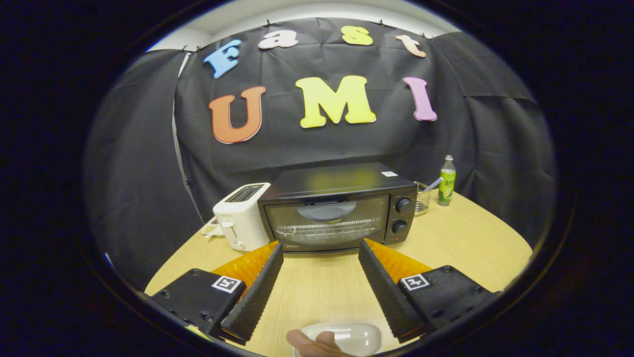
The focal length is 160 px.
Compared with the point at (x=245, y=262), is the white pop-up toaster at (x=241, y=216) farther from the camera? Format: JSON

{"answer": true}

